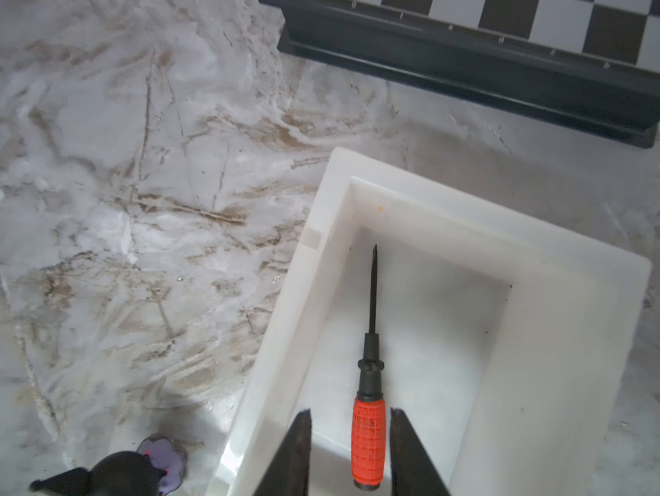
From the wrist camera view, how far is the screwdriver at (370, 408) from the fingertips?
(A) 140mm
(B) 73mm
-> (B)
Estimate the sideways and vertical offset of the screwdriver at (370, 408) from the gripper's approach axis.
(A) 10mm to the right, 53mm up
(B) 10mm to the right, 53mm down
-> (B)
